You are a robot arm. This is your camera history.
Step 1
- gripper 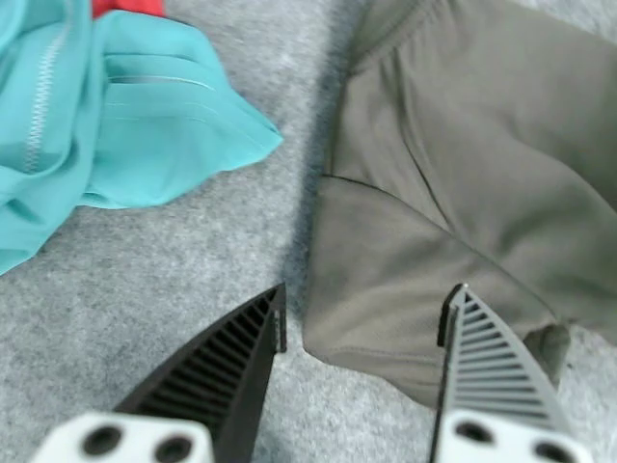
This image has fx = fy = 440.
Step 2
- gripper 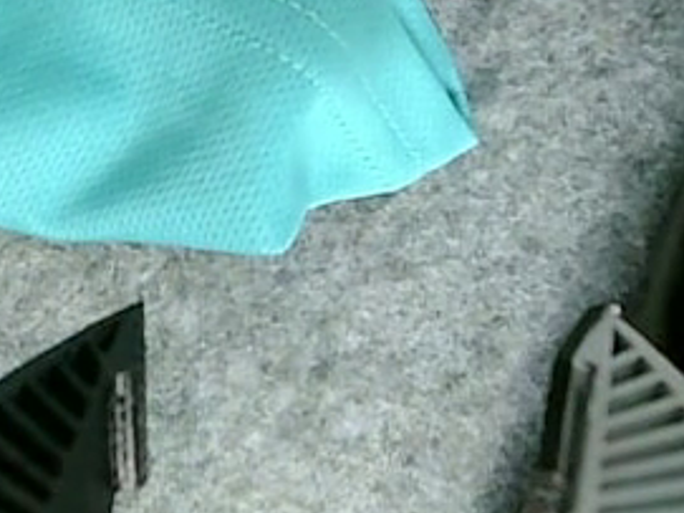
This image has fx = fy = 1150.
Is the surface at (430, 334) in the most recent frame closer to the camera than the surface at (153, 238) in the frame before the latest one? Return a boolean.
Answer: true
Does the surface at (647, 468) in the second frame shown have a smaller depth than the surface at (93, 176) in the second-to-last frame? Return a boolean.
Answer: true
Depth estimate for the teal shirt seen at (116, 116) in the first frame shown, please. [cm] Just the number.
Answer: 19.4
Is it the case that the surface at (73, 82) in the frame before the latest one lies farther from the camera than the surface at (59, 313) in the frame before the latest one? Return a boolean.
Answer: false
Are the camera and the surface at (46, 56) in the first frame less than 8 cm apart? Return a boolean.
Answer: false
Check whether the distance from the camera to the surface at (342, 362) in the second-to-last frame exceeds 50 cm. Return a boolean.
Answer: false
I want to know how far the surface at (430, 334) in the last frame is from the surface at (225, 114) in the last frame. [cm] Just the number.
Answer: 5.7
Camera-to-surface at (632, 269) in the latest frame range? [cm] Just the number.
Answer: 19.1
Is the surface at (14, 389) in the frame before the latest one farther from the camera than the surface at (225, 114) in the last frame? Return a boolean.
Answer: true
